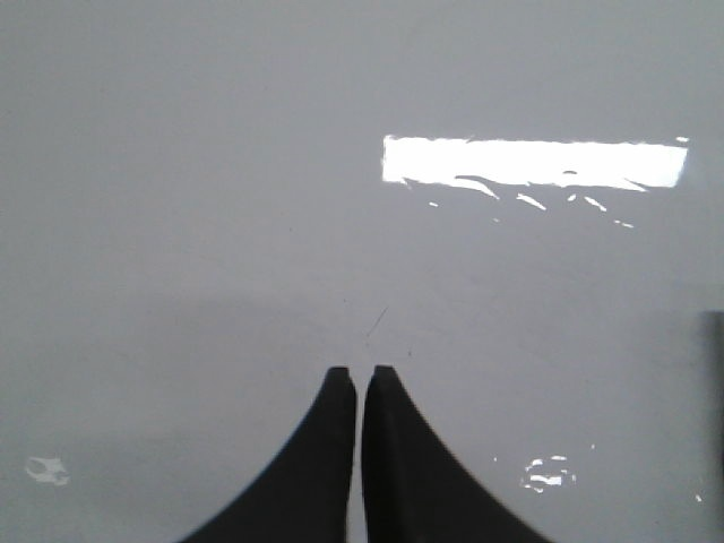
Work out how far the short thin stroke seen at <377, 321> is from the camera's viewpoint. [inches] about 9.9 in
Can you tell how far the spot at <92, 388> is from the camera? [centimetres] about 24.3 cm
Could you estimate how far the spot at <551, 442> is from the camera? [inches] about 9.5 in
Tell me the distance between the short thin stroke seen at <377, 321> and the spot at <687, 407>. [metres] about 0.139 m
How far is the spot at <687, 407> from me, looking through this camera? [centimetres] about 24.4 cm
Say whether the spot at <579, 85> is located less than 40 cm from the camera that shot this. yep
